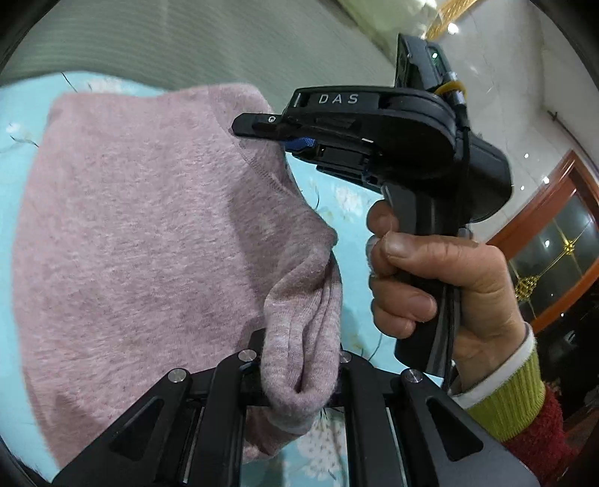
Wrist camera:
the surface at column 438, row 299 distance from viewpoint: 90 millimetres
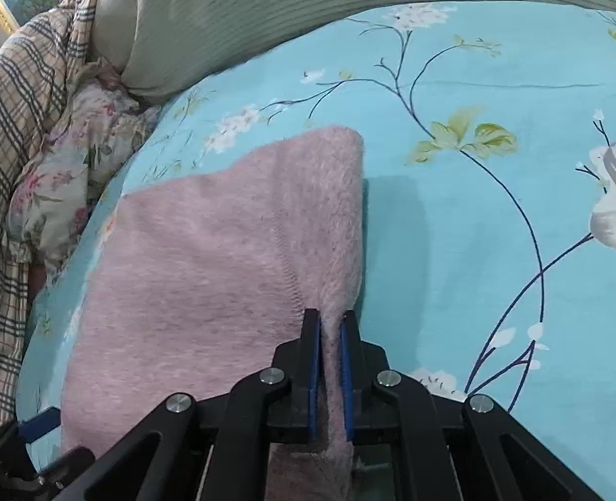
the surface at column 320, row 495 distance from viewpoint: 82 millimetres
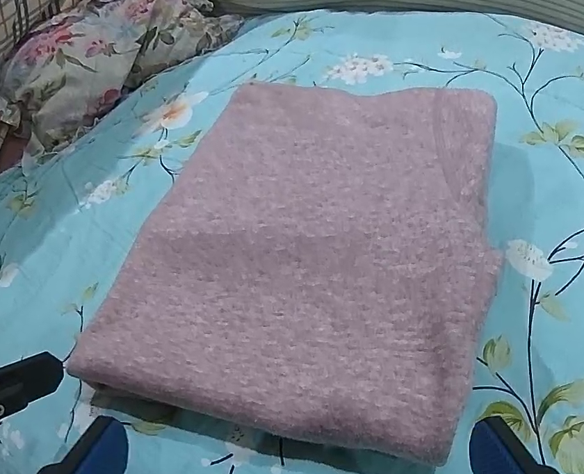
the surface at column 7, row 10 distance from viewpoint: 443 millimetres
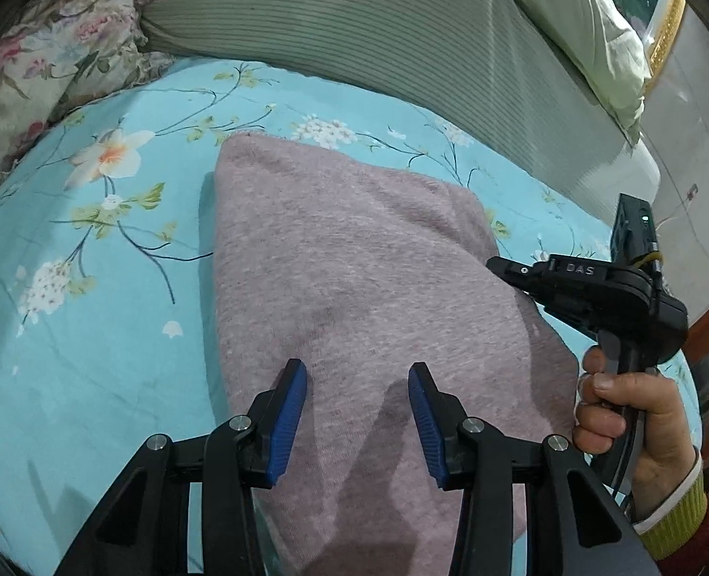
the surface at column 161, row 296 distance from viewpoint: 143 millimetres
